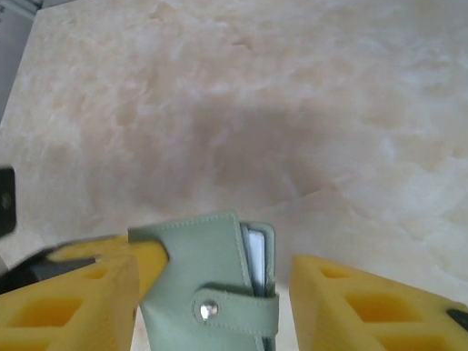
1. how do i move the hand so it points straight at the green card holder located at x=203, y=306, left/right and up/down
In inches, please. Roughly is fine. Don't use digits.
Left: zero inches; down: four inches.
2. distance from camera to the green card holder located at x=203, y=306? In inches, please. Roughly is fine. Don't use digits.
Eight inches.
